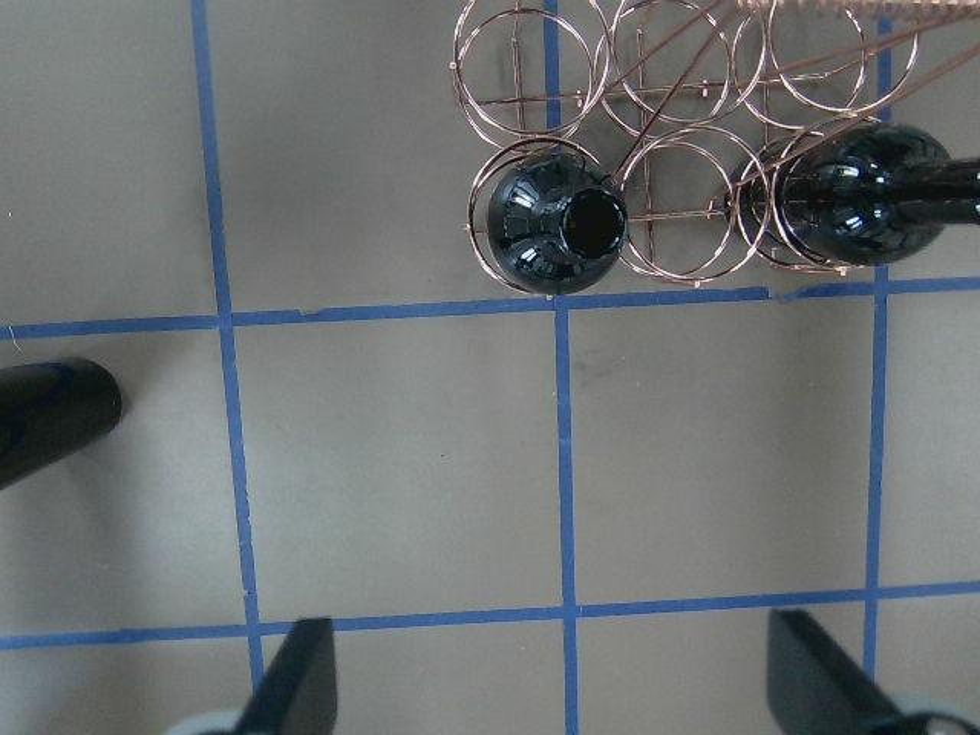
**Determine the displacement, expressed in the gripper frame, that brings the fingertips to the bottle @ (556, 215). Give it in millimeters.**
It's 11 millimetres to the right, 106 millimetres up and 116 millimetres forward.

